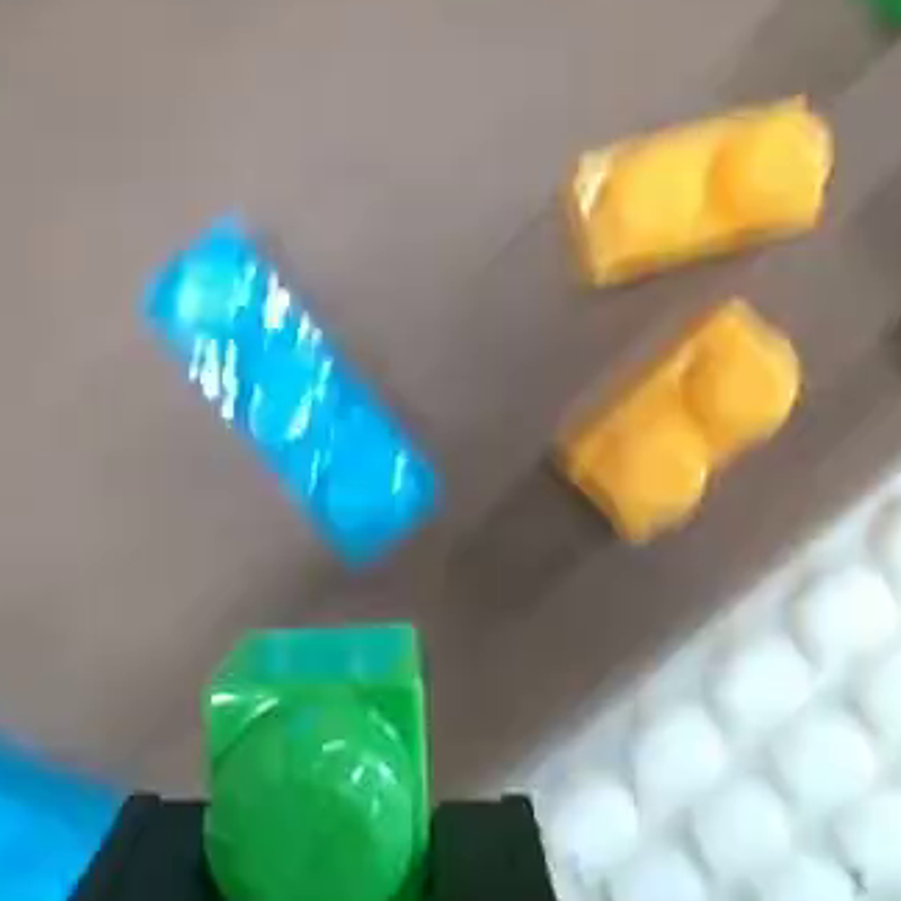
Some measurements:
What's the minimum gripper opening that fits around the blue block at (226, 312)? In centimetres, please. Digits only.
3.2

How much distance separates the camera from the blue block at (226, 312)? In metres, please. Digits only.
0.276

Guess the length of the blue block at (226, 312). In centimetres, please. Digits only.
9.3

